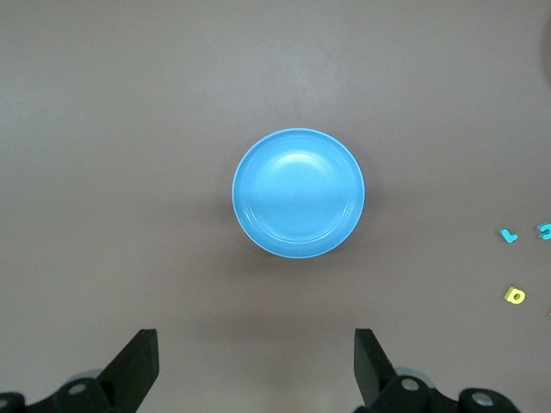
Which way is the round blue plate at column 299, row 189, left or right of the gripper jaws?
Easy: right.
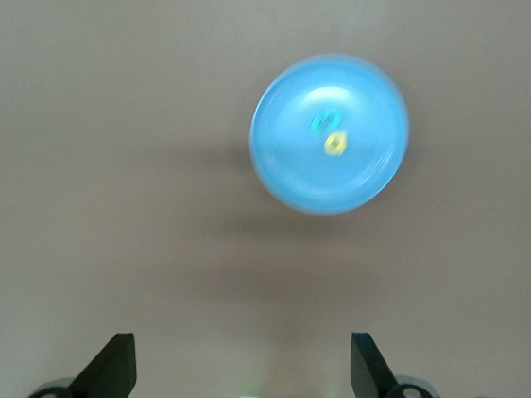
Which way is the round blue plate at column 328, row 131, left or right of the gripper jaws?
Easy: right.
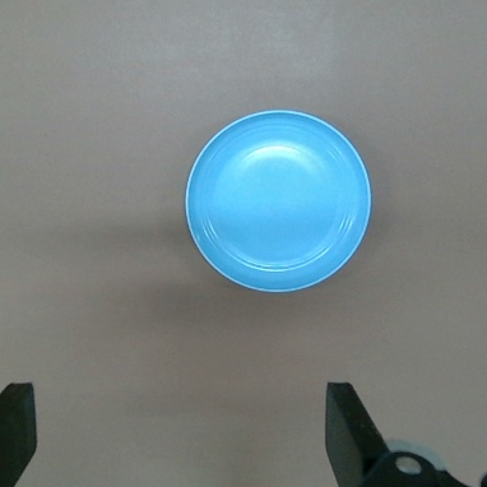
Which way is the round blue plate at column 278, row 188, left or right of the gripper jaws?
Easy: right.
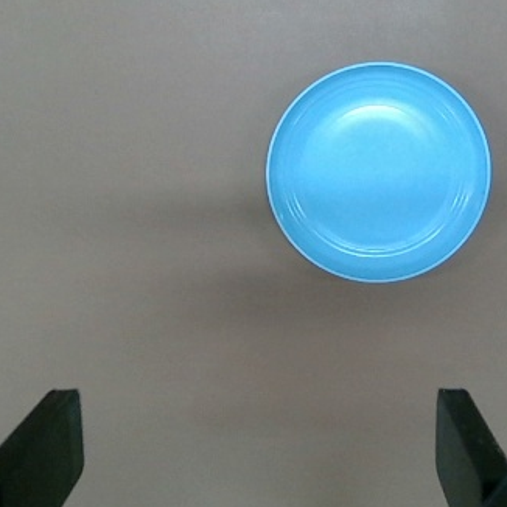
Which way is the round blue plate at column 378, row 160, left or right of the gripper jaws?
Easy: right.
